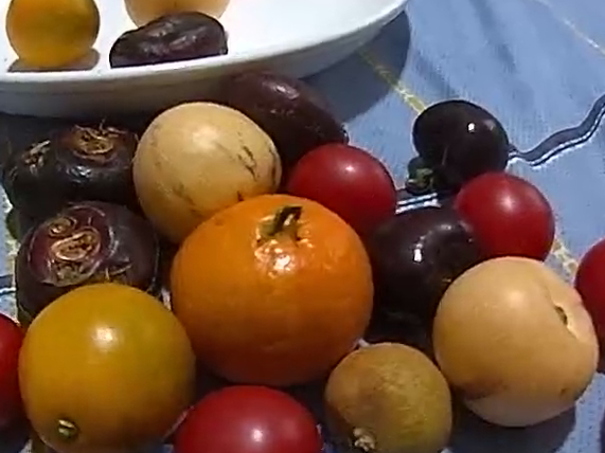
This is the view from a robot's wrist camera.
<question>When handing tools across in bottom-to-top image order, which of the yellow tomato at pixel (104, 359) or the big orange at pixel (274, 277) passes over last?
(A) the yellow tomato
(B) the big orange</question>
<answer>B</answer>
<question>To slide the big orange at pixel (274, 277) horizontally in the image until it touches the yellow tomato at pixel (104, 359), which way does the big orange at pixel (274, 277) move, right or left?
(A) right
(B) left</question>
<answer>B</answer>
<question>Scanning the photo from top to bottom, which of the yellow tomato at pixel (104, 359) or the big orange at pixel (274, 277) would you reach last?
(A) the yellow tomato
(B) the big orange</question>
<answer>A</answer>
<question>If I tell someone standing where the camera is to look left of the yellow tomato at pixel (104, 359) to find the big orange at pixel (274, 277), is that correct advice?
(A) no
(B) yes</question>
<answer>A</answer>
